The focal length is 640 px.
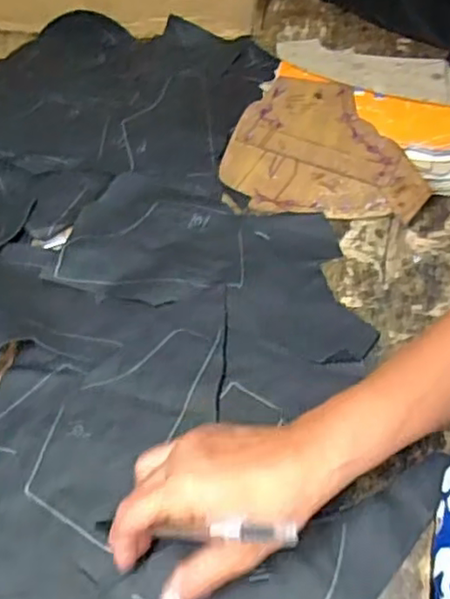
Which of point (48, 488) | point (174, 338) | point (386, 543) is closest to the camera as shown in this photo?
point (386, 543)

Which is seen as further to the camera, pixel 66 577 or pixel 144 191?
pixel 144 191

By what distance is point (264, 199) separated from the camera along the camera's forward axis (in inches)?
22.18

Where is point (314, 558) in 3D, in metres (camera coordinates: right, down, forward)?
(0.054, 0.151, 0.397)

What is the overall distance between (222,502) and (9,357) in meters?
0.231

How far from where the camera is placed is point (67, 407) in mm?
477

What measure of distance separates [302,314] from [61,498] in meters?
0.204

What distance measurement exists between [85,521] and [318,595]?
148 millimetres

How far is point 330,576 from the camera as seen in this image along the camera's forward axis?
1.276ft

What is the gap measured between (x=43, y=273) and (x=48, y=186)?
101 mm

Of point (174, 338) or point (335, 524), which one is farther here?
point (174, 338)

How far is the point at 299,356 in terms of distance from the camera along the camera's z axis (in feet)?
1.546

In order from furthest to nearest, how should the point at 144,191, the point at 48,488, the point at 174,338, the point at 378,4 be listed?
the point at 378,4
the point at 144,191
the point at 174,338
the point at 48,488

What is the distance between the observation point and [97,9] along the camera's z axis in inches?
27.38

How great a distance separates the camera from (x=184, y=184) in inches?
22.76

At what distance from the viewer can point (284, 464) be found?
35.8 cm

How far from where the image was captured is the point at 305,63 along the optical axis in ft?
1.911

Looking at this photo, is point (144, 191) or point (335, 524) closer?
point (335, 524)

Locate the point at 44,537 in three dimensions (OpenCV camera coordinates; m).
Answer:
(-0.107, 0.143, 0.429)

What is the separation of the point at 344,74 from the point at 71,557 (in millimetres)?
439

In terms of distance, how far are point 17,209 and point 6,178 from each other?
4.2 centimetres

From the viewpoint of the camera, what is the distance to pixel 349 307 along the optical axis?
497 millimetres

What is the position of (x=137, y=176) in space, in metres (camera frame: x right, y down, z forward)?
(-0.077, -0.110, 0.577)
